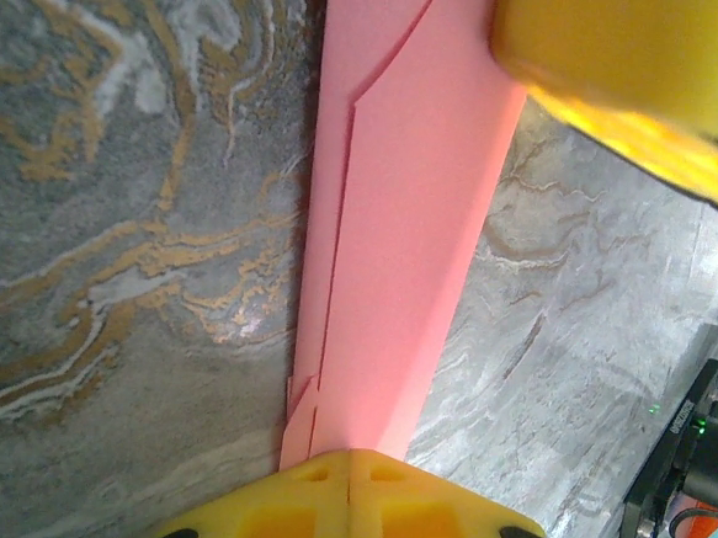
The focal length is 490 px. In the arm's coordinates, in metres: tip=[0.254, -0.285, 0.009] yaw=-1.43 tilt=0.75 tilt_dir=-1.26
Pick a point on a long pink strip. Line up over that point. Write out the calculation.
Long pink strip: at (411, 246)
Going straight down, the gripper lands at: (338, 474)
Gap right in the picture ≈ 0.016 m
Gap up in the picture ≈ 0.043 m
Picture right, in the arm's axes = (cos(yaw), sin(yaw)) = (cos(-1.43), sin(-1.43)) = (0.140, -0.990)
Picture up, in the arm's axes = (-sin(yaw), cos(yaw)) = (0.990, 0.140)
Move = gap right * picture right + gap up * picture up = 0.016 * (0.140, -0.990) + 0.043 * (0.990, 0.140) = (0.045, -0.010) m
Goal = tip + move = (0.254, -0.285) + (0.045, -0.010) = (0.299, -0.295) m
Distance to move = sqrt(0.045^2 + (-0.010)^2) = 0.046 m
Already lined up (within 0.02 m)? 0.046 >= 0.02, so no
